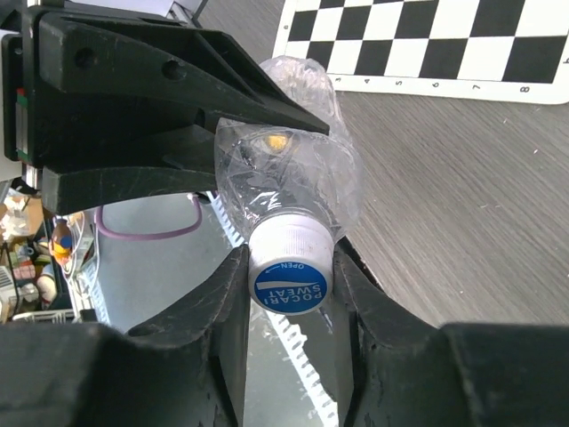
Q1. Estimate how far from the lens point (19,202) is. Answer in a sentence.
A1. Point (19,202) sits about 289.4 cm away.

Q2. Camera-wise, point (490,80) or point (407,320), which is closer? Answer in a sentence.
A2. Point (407,320) is the nearer one.

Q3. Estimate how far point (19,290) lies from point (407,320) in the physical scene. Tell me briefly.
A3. Close to 298.1 cm.

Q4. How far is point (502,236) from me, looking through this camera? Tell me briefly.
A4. Looks like 29.5 cm.

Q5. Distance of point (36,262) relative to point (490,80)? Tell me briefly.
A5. Straight line: 297.8 cm.

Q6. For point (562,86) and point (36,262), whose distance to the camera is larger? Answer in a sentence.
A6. The more distant is point (36,262).

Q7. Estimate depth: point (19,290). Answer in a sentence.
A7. The depth is 248.2 cm.

